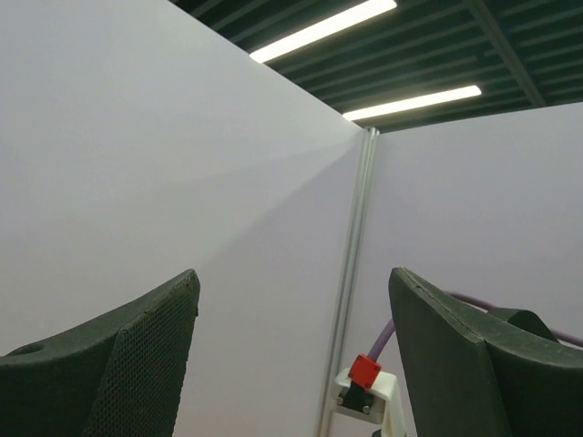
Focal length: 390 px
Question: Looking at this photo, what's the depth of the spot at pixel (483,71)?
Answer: About 2579 mm

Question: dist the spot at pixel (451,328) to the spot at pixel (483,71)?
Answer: About 2954 mm

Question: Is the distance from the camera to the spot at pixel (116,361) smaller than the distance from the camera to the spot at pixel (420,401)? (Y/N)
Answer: Y

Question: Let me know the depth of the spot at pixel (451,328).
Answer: About 92 mm

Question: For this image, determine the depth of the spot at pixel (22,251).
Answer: About 544 mm

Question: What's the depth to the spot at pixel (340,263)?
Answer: About 1008 mm

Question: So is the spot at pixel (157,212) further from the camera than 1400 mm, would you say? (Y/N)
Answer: N

